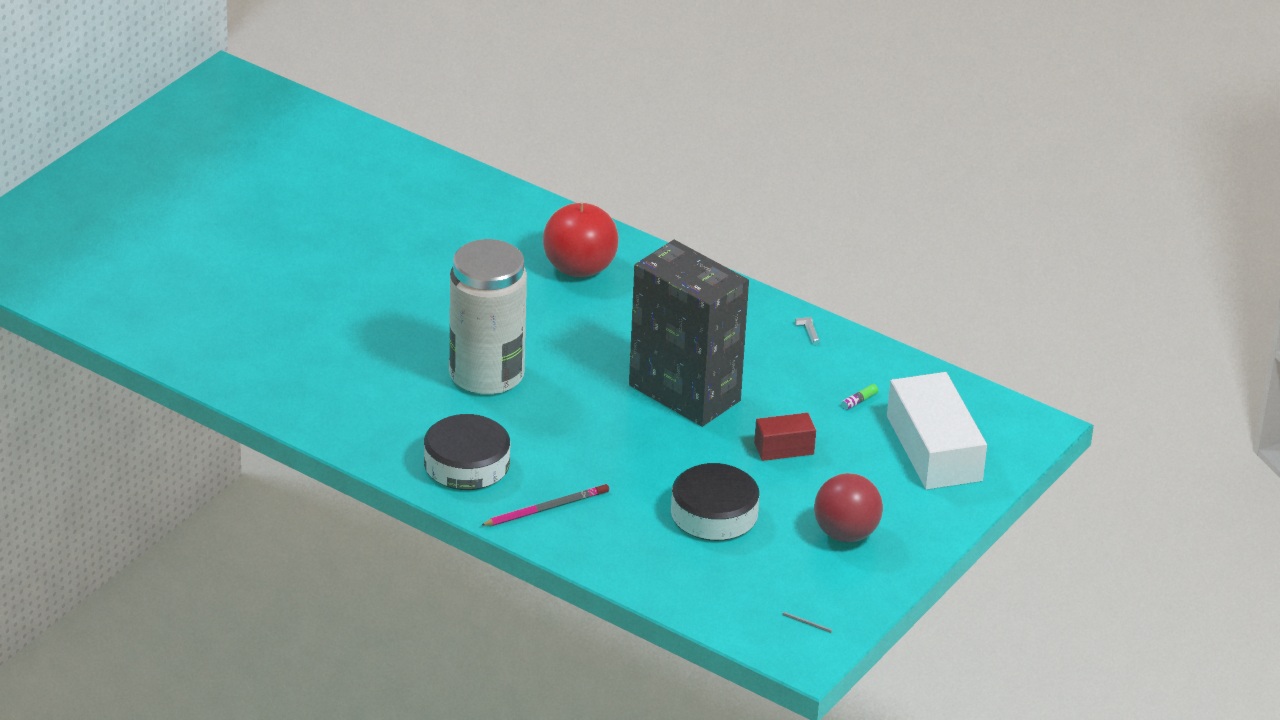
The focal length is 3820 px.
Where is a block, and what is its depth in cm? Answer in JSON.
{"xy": [785, 436], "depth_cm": 378.7}
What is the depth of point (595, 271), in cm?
401.3
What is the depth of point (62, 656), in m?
4.473
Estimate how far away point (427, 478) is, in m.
3.758
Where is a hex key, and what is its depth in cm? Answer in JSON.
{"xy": [809, 327], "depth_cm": 396.9}
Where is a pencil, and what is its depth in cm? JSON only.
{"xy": [547, 505], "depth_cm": 372.2}
